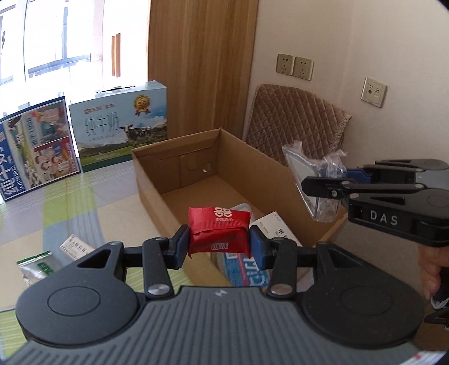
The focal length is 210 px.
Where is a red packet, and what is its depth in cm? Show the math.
Pixel: (219, 227)
Edge pixels: (219, 207), (219, 252)
Apparent size = 252 - 207 = 45 px
True size ≈ 3.4 cm
Distance = focal length * true size / apparent size = 210 * 3.4 / 45 = 15.9 cm
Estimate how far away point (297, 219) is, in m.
0.362
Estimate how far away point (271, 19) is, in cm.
69.2
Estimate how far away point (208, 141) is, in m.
0.465
